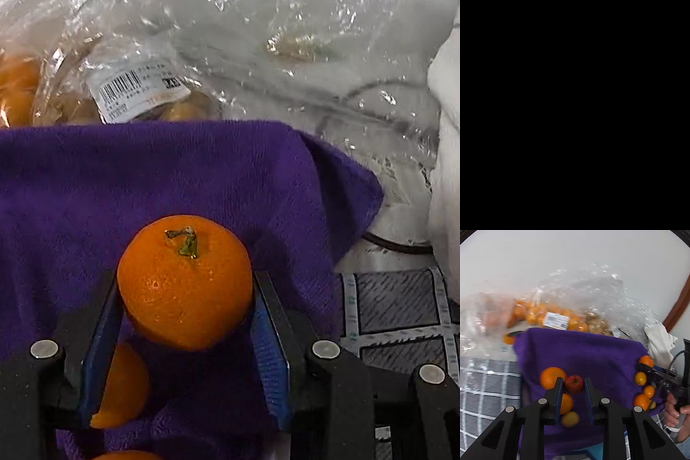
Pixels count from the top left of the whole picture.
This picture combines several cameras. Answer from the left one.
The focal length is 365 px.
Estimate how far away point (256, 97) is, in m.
0.193
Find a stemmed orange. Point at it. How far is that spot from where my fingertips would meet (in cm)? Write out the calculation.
Where the fingertips would meet: pixel (188, 288), depth ≈ 12.9 cm
Stemmed orange: pixel (185, 287), depth ≈ 9.6 cm
Ahead = object depth - fingertip depth = 9.6 - 12.9 = -3.3 cm
Right of the fingertips ≈ -0.1 cm
Down from the fingertips ≈ -1.0 cm
Distance = sqrt(ahead^2 + right^2 + down^2) = sqrt((-3.3)^2 + (-0.1)^2 + (-1.0)^2) = 3.4 cm
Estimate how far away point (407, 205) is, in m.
0.162
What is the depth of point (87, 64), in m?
0.208
